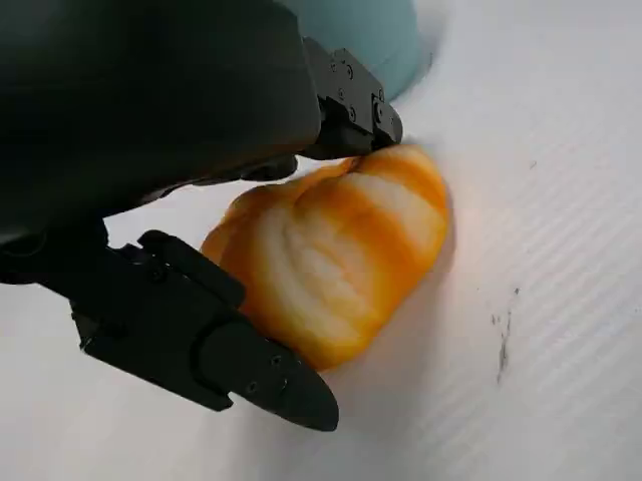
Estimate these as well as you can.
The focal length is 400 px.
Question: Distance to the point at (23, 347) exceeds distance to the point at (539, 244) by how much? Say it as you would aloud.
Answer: seventeen centimetres

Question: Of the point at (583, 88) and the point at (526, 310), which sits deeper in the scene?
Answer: the point at (583, 88)

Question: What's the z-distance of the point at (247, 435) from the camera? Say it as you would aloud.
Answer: fourteen centimetres

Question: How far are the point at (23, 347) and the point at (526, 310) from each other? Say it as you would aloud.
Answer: thirty-five centimetres

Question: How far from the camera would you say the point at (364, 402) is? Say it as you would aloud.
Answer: thirteen centimetres

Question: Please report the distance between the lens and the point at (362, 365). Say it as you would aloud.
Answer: thirteen centimetres

